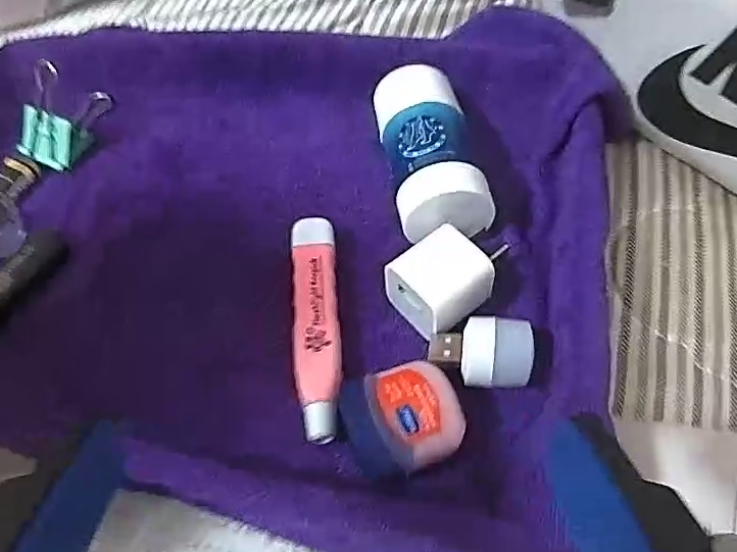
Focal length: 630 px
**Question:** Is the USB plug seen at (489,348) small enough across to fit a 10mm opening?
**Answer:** No.

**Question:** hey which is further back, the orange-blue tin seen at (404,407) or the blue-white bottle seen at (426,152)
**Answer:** The blue-white bottle.

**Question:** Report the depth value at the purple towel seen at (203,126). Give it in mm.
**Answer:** 307mm.

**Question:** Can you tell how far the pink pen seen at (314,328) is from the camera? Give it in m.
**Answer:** 0.220m.

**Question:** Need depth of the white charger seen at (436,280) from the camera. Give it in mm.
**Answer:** 210mm.

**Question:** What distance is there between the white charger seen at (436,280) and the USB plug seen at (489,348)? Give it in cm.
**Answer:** 3.0cm.

